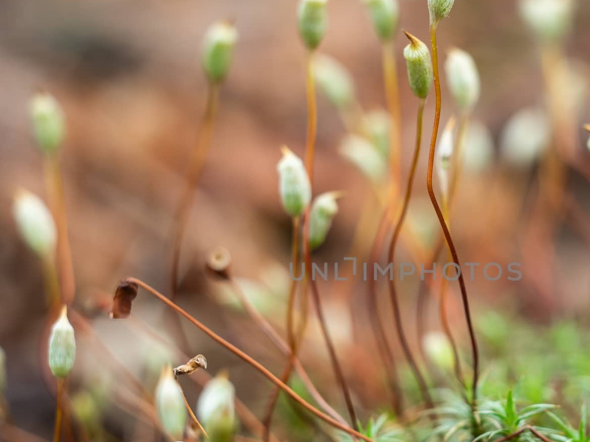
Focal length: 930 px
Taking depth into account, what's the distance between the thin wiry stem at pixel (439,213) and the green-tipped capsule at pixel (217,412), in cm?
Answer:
About 2.0cm.
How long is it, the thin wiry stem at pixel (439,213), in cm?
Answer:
2.9cm, roughly.
